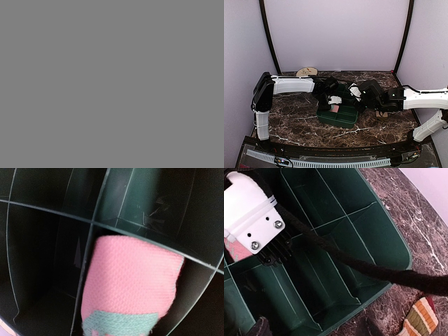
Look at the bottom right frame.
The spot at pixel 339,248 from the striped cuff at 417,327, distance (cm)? 23.0 centimeters
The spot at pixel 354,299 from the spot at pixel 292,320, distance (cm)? 9.7 centimeters
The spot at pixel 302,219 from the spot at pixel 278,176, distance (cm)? 8.0 centimeters
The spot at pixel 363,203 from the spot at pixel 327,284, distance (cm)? 14.6 centimeters
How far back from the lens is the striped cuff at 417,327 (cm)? 34.3 centimeters
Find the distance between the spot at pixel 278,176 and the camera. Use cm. 26.2 centimeters
